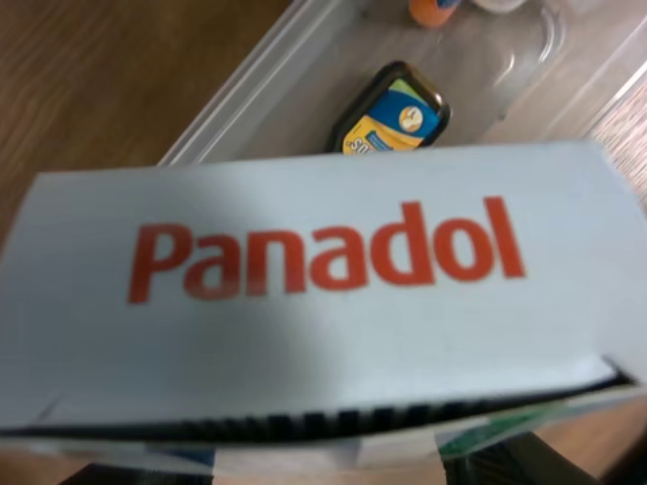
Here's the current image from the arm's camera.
> Need depth of point [23, 158] from the camera. Give it in centimetres. Just the number.
29
> Distance from point [70, 158] to point [120, 152]? Give it in centimetres. Just the number.
3
> Work out how far point [120, 152] is from the camera's viewpoint. Give it in centimetres. Just the number.
29
> Is point [182, 88] nearer the camera than point [47, 465] is? Return a boolean.
true
